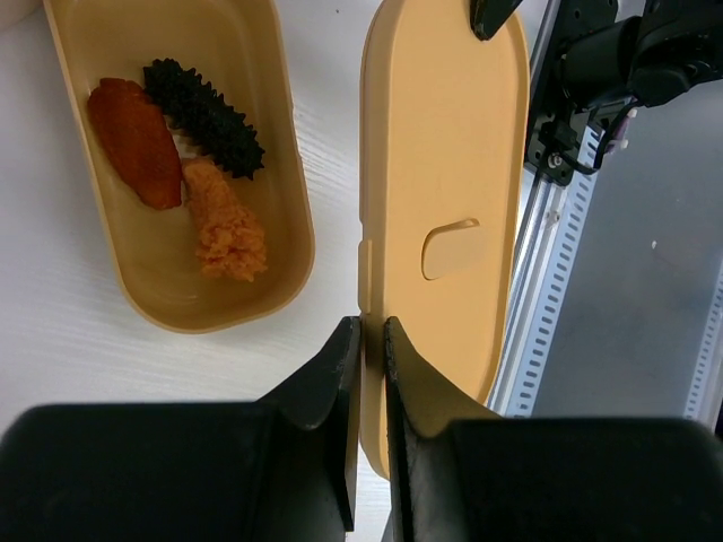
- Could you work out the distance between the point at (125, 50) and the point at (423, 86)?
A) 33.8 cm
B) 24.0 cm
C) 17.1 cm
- C
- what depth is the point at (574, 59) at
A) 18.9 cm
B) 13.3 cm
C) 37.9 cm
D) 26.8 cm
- C
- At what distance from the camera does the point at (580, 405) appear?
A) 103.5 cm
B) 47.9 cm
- B
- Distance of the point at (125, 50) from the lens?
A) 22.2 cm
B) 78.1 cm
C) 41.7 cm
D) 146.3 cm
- A
